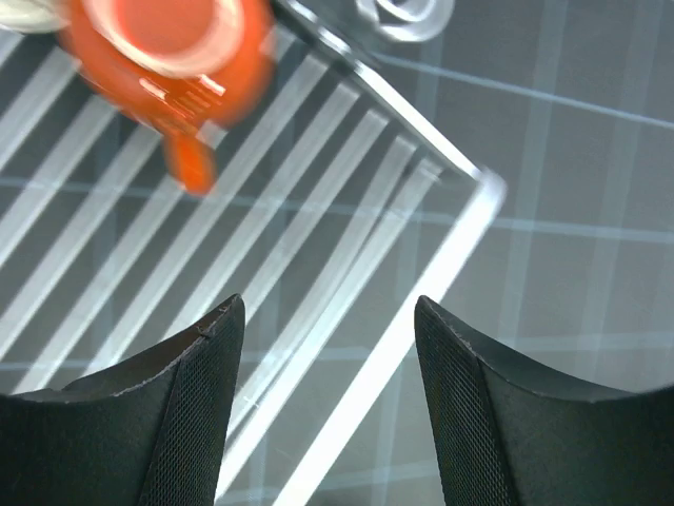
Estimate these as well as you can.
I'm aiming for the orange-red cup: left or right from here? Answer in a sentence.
Relative to my fingers, the orange-red cup is on my left.
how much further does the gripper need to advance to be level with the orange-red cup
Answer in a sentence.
Looking down the gripper's axis, the fingertips are behind the orange-red cup by 7.6 cm.
